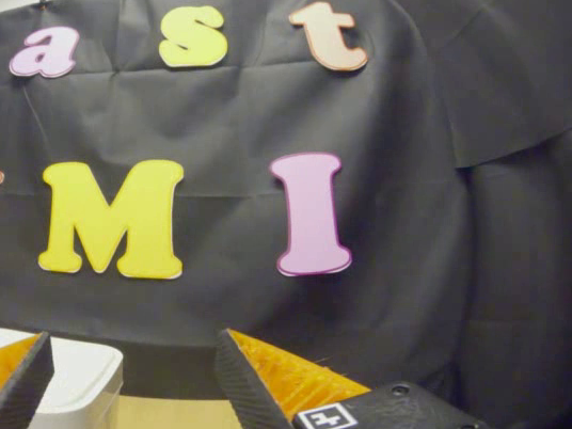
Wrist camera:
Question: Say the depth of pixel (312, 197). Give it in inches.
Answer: about 30.2 in

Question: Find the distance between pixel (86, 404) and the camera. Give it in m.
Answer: about 0.210 m

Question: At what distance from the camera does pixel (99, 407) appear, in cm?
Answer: about 23.8 cm

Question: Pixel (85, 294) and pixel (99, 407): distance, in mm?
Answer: about 528 mm

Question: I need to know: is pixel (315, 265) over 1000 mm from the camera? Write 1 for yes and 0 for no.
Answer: 0

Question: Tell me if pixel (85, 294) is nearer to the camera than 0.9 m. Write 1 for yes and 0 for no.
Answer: 1

